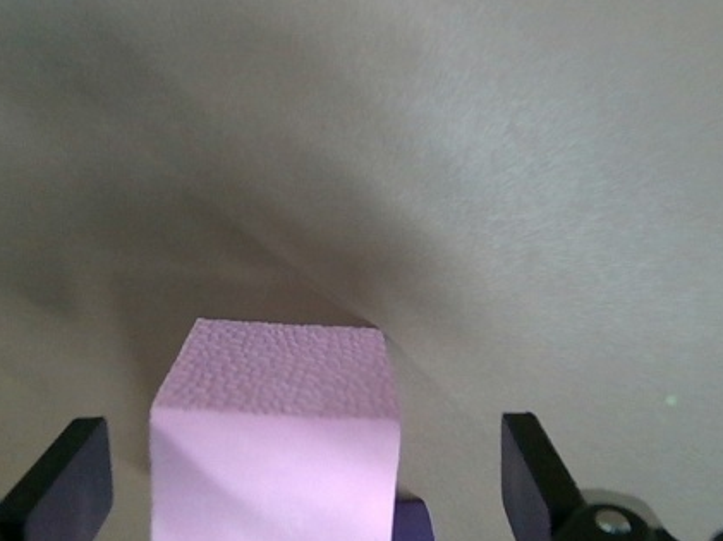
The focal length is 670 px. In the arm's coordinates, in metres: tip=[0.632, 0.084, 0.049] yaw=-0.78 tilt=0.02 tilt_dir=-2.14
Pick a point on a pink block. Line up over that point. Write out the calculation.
Pink block: pixel (277, 438)
Spot straight below the gripper: (306, 423)
Gap right in the image: about -0.008 m
Gap up in the image: about -0.002 m
Image right, in the arm's axes = (cos(yaw), sin(yaw)) = (cos(-0.78), sin(-0.78)) = (0.711, -0.703)
Image up, in the arm's axes = (-sin(yaw), cos(yaw)) = (0.703, 0.711)
Move = gap right * image right + gap up * image up = -0.008 * (0.711, -0.703) + (-0.002) * (0.703, 0.711) = (-0.007, 0.004) m
Goal = tip + move = (0.632, 0.084) + (-0.007, 0.004) = (0.625, 0.088) m
Length of the move = sqrt((-0.007)^2 + 0.004^2) = 0.008 m
Lined up before the move (within 0.02 m)? 0.008 < 0.02, so yes
